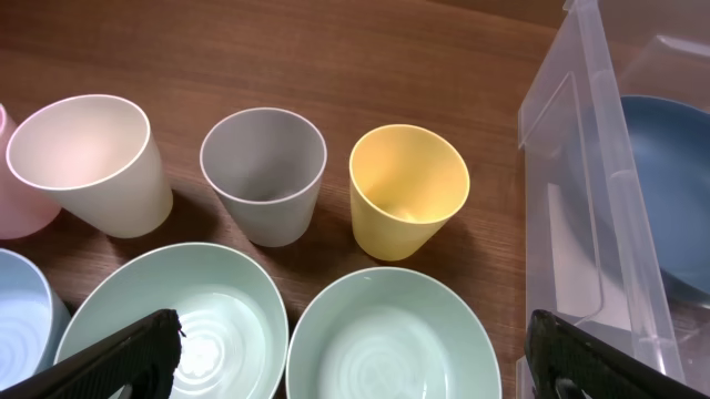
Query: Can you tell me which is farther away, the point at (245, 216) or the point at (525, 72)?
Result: the point at (525, 72)
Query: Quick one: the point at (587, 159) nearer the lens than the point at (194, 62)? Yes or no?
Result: yes
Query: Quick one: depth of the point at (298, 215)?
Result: about 0.236 m
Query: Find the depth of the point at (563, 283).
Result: about 0.222 m
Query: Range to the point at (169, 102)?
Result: about 0.352 m
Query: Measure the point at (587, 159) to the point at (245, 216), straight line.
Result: about 0.210 m
